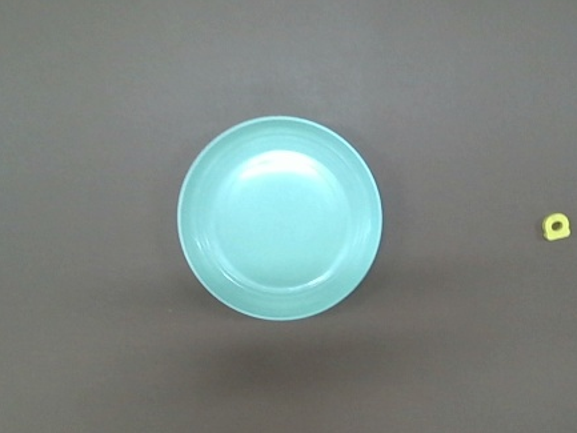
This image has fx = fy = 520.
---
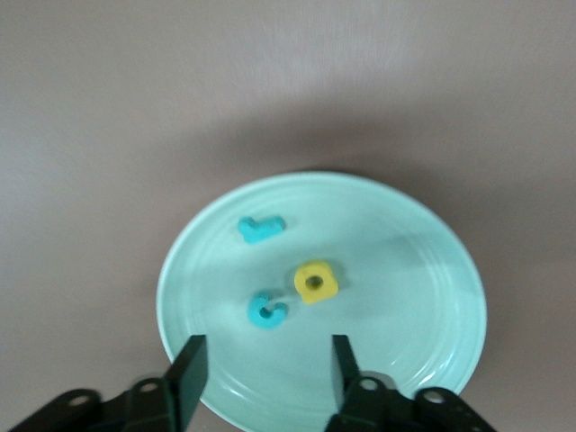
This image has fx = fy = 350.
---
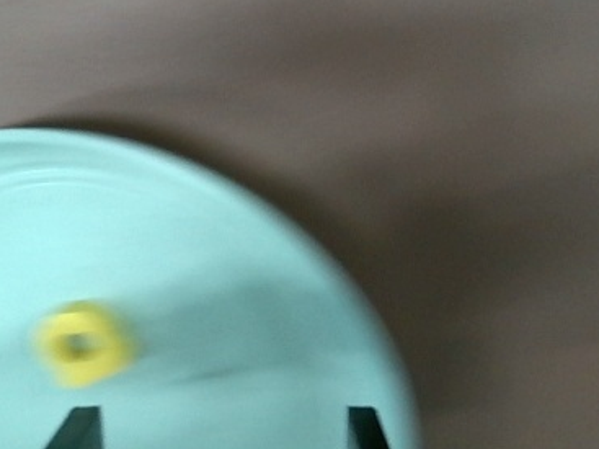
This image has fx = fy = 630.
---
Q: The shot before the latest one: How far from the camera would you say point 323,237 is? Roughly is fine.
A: around 21 centimetres
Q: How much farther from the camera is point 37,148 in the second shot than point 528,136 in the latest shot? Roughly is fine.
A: 4 centimetres
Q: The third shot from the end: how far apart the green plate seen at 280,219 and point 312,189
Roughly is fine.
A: around 4 centimetres
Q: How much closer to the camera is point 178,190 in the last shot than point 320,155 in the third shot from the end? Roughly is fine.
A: 35 centimetres
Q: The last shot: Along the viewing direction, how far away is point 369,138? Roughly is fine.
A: around 17 centimetres
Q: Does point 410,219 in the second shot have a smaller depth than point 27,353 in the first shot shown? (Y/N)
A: Y
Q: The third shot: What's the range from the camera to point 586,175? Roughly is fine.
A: around 18 centimetres
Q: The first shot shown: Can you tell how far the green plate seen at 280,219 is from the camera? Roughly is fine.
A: around 52 centimetres
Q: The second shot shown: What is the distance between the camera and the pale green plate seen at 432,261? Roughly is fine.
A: around 20 centimetres
